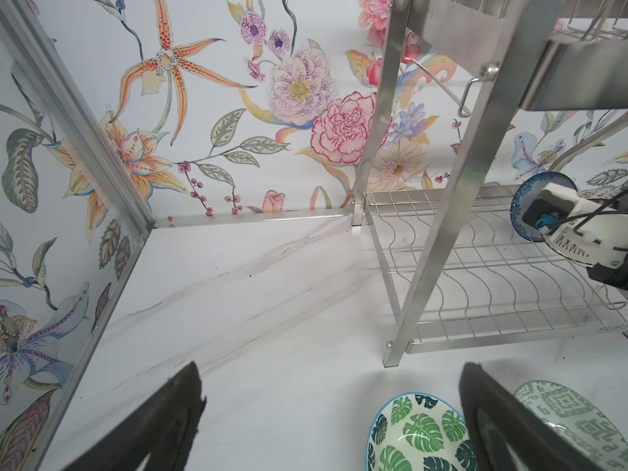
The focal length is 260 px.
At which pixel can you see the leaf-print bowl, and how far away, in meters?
(418, 432), 0.305 meters

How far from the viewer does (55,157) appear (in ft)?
1.377

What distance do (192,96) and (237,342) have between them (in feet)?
1.232

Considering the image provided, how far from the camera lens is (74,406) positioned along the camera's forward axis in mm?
356

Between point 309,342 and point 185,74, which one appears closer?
point 309,342

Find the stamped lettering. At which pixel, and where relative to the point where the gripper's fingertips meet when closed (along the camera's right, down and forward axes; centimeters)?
(619, 327), offset (41.4, 6.9, 24.2)

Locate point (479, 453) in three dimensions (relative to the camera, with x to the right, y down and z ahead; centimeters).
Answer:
(5.2, 6.4, 8.1)

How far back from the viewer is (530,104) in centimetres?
13.1

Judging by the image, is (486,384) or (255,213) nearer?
(486,384)

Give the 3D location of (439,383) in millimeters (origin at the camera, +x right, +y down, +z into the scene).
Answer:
(170, 187, 351)

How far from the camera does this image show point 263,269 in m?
0.485

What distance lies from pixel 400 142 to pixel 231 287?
1.365ft

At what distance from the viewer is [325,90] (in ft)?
1.488

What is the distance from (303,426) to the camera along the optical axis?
1.079ft

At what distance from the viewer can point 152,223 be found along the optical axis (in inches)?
23.53

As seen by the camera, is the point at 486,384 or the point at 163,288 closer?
the point at 486,384

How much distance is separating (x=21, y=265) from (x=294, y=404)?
391 millimetres

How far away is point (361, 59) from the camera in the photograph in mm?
425

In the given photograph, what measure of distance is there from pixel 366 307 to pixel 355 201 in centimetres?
18.8
